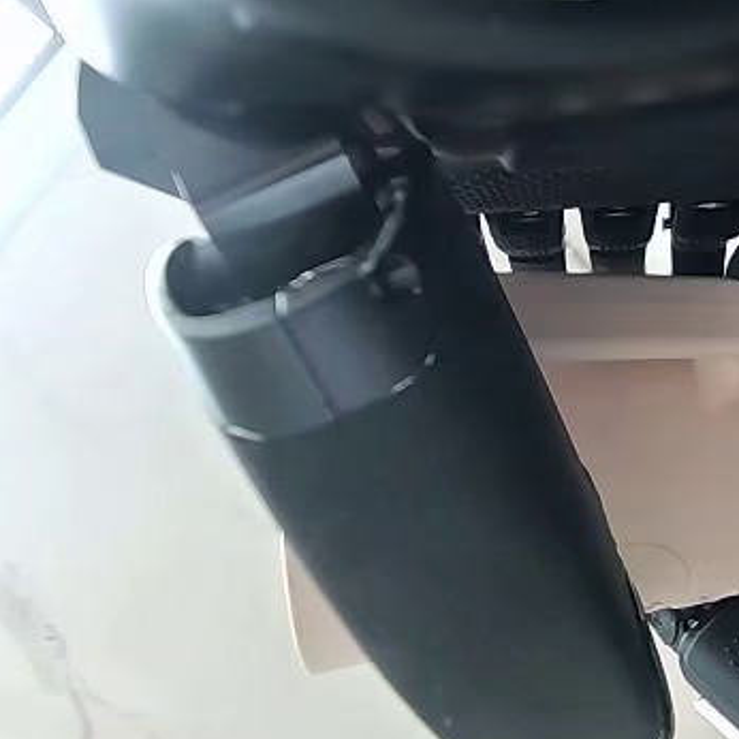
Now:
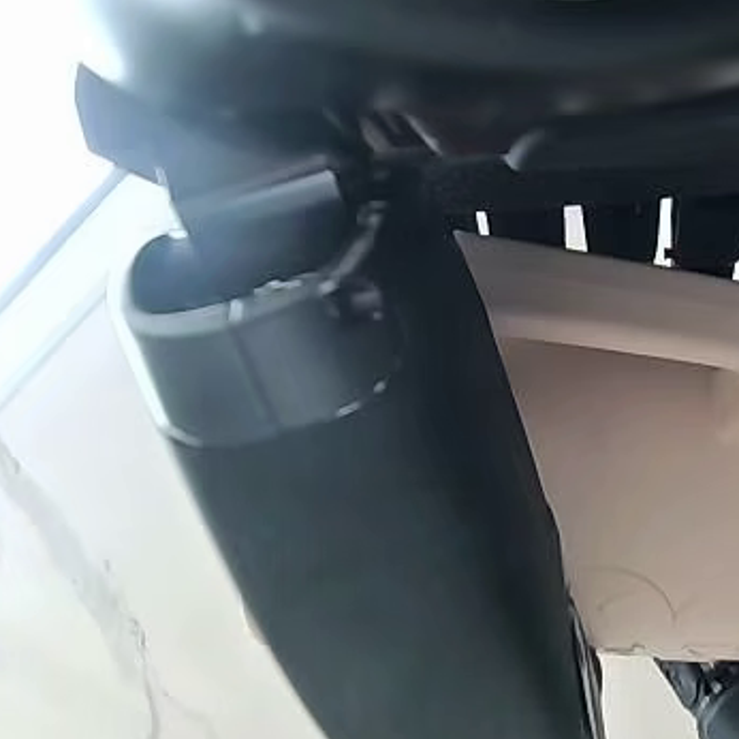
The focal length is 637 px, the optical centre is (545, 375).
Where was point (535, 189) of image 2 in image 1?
on the gripper
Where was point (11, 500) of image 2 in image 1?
out of view
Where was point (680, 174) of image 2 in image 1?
on the gripper
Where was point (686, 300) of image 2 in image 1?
moved
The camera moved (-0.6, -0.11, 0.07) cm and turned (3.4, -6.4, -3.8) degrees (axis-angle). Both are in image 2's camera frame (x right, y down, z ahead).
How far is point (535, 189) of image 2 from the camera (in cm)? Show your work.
In image 1: it moves with the camera, so can't triangulate
Estimated depth ~ 7.6 cm
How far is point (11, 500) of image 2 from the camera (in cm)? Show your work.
In image 1: out of view, so can't triangulate
Estimated depth ~ 69.5 cm
